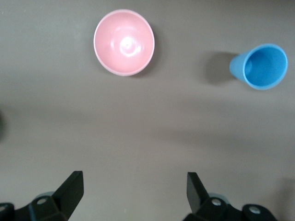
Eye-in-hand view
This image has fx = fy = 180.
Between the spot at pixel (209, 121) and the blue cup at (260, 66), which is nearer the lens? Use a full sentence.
Of the blue cup at (260, 66) and the spot at pixel (209, 121), the shallower in depth is the blue cup at (260, 66).

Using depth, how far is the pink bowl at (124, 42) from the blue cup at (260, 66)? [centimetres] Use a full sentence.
The actual distance between the pink bowl at (124, 42) and the blue cup at (260, 66) is close to 32.6 centimetres.

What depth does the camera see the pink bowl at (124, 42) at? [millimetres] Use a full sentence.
The distance from the camera to the pink bowl at (124, 42) is 431 millimetres.

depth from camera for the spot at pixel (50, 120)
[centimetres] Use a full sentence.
Measured from the camera, the spot at pixel (50, 120) is 50.7 centimetres away.

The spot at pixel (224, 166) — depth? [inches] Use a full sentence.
The z-distance from the camera to the spot at pixel (224, 166) is 20.4 inches.

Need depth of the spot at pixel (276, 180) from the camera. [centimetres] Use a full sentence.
In camera coordinates, the spot at pixel (276, 180) has a depth of 52.1 centimetres.

